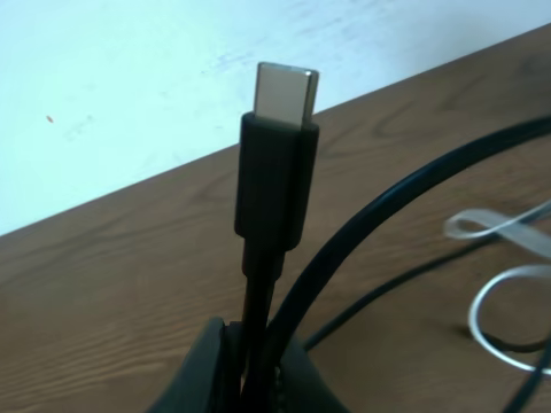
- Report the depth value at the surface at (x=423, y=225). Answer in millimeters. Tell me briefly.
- 453 mm.
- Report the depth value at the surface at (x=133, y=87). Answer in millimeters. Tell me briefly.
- 545 mm.
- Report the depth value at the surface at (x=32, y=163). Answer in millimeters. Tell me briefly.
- 585 mm.
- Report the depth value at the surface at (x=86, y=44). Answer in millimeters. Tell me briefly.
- 491 mm.
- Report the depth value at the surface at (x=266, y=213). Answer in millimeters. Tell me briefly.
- 78 mm.
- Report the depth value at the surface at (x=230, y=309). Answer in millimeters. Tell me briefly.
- 441 mm.
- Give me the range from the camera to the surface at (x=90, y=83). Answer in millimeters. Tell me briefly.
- 526 mm from the camera.
